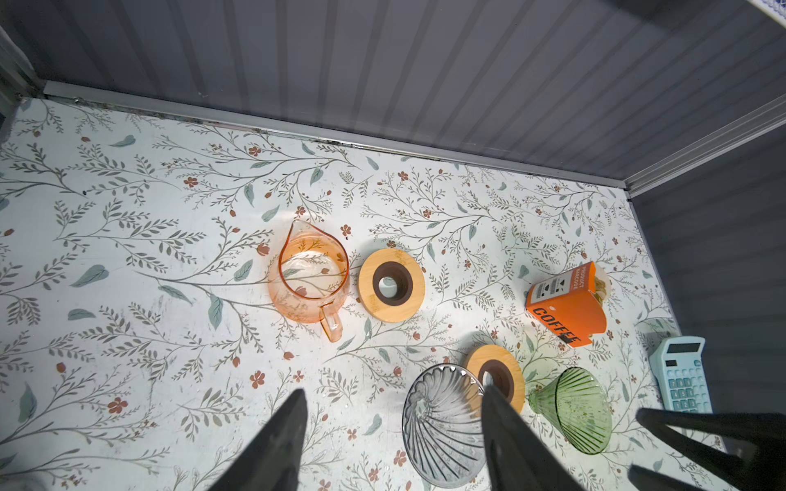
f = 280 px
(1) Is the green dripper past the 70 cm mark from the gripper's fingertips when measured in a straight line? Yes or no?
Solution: no
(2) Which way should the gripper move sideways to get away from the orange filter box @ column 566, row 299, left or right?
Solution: left
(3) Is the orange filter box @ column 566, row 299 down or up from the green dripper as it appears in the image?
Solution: up
